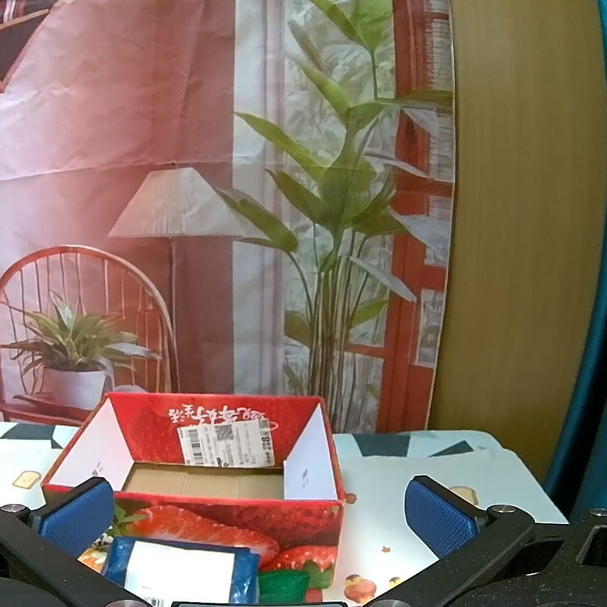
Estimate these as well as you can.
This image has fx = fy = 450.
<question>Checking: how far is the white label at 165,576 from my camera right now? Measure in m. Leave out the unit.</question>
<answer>0.341</answer>
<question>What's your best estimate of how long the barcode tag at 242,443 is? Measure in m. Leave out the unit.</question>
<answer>0.134</answer>
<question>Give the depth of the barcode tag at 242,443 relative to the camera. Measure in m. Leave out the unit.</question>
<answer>0.642</answer>
